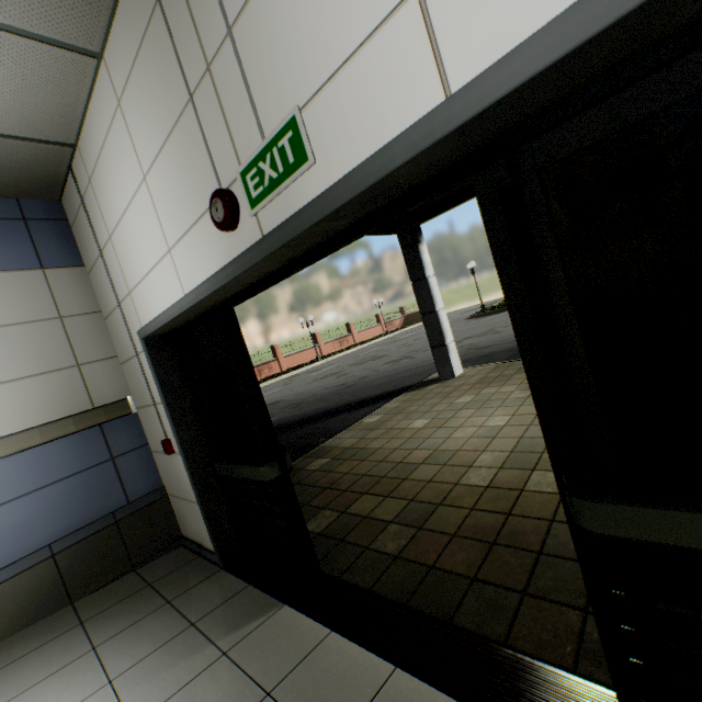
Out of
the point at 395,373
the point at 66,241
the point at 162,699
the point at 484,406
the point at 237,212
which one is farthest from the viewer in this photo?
the point at 395,373

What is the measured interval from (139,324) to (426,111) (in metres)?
2.96

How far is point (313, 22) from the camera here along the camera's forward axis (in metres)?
1.23

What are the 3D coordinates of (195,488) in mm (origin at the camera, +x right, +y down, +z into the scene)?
(-1391, 1234, 3146)

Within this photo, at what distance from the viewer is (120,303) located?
3279 millimetres

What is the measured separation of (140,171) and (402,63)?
2048mm

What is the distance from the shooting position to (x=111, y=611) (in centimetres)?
291

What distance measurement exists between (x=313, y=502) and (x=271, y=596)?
1.28 meters

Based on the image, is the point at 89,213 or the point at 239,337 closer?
the point at 239,337

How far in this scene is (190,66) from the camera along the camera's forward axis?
1732 mm

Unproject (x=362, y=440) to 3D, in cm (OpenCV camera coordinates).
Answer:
(18, 139, 546)

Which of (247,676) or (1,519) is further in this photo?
(1,519)

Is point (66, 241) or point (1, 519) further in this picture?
point (66, 241)

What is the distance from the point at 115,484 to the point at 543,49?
14.6ft

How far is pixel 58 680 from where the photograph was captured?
2.26 m

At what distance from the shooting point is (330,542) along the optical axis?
3.05 metres

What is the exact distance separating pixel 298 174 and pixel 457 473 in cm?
316

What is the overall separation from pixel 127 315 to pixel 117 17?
2130 millimetres

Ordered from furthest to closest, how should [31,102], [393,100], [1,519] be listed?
[1,519] → [31,102] → [393,100]

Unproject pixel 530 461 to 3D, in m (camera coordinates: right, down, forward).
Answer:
(1.71, 1.05, 3.35)

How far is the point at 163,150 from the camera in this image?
209 cm

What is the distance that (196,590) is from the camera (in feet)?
9.61

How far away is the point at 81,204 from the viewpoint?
329 cm
